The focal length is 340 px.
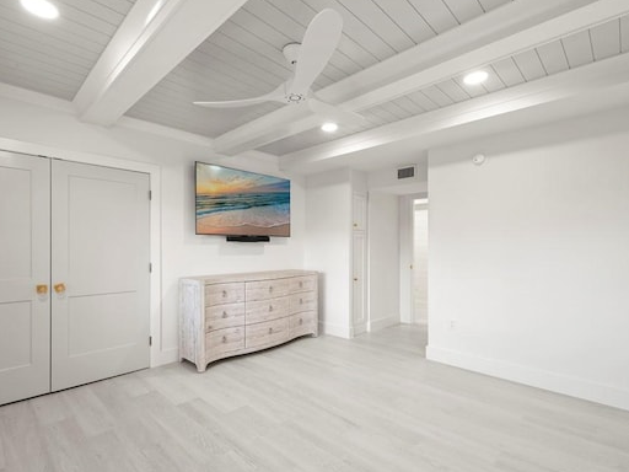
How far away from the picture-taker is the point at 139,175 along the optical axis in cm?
343

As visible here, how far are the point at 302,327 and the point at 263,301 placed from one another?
0.84 metres

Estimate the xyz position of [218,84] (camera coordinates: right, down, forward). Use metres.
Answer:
(-0.78, -1.23, 2.72)

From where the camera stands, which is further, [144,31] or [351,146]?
[351,146]

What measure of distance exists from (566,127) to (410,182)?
71.2 inches

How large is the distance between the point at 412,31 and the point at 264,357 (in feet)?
11.1

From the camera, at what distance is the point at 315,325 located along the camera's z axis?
15.5ft

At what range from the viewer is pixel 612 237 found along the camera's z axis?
2840mm

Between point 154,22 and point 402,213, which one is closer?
point 154,22

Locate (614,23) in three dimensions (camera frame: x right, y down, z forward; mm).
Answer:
(1736, -1226, 2024)

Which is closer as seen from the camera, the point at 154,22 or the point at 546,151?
the point at 154,22

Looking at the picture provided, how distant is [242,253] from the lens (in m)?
4.41

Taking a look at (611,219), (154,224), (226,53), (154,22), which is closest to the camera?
(154,22)

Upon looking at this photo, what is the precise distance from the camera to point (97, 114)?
292 cm

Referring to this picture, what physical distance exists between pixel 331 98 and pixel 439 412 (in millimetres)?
2662

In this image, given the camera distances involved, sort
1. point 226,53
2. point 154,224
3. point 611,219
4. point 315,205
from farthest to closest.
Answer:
point 315,205 → point 154,224 → point 611,219 → point 226,53

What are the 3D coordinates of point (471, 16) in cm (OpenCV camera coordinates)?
(91, -127, 200)

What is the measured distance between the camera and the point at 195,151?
3.94m

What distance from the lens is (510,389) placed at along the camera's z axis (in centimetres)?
310

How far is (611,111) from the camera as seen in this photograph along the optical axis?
9.34 feet

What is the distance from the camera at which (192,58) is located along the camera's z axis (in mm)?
2360

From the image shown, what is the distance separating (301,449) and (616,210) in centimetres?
304

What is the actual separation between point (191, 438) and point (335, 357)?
6.49ft
